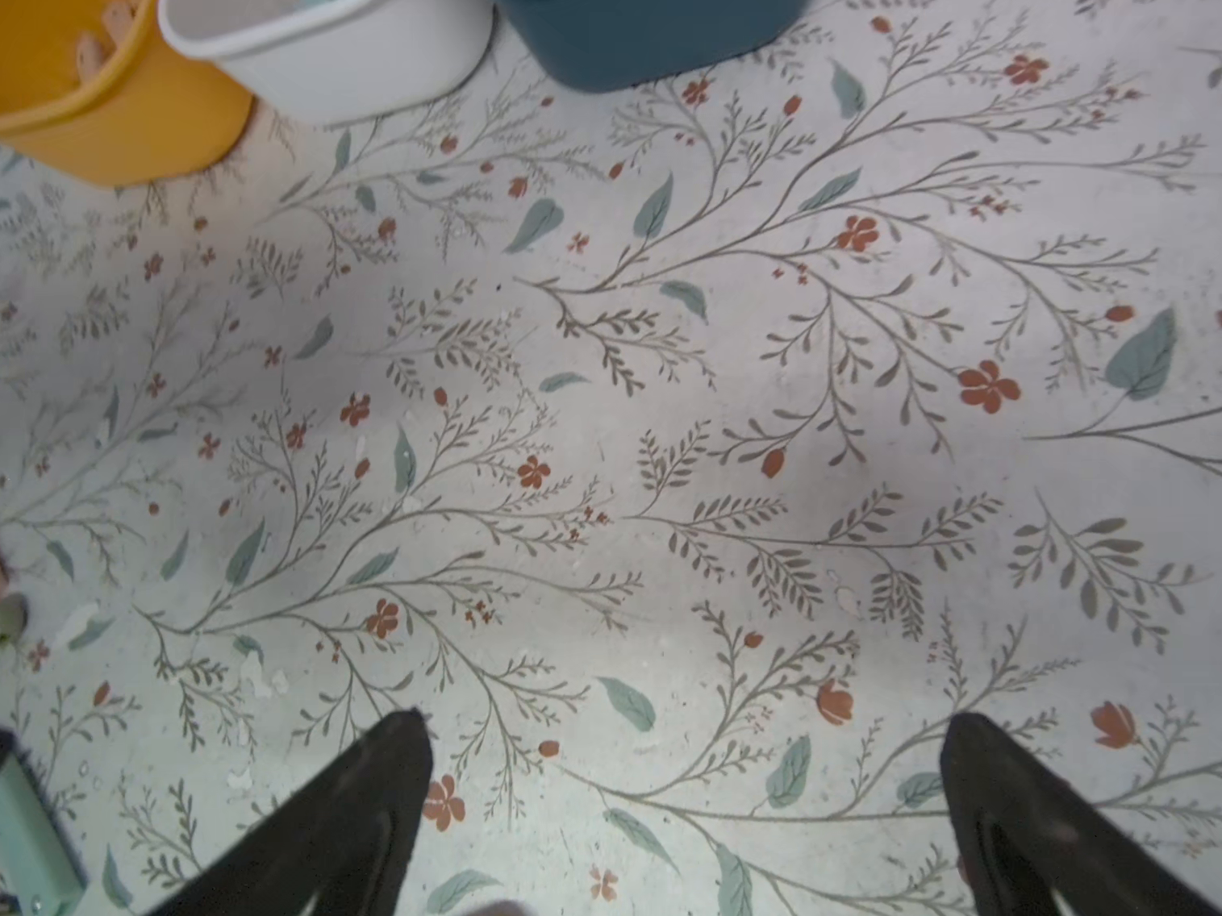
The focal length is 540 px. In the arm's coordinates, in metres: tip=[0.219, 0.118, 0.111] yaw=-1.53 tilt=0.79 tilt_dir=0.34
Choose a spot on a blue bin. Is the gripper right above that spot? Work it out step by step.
Blue bin: pixel (615, 27)
Going straight down, the gripper lands at: (773, 678)
Gap right in the picture ≈ -0.052 m
Gap up in the picture ≈ 0.244 m
Picture right, in the arm's axes = (cos(yaw), sin(yaw)) = (cos(-1.53), sin(-1.53)) = (0.041, -0.999)
Picture up, in the arm's axes = (-sin(yaw), cos(yaw)) = (0.999, 0.041)
Move = gap right × picture right + gap up × picture up = -0.052 × (0.041, -0.999) + 0.244 × (0.999, 0.041) = (0.242, 0.062) m
Target = tip + move = (0.219, 0.118) + (0.242, 0.062) = (0.461, 0.180) m
Distance to move = √(0.242² + 0.062²) = 0.250 m
Lined up (within 0.02 m)? 0.250 ≥ 0.02, so no
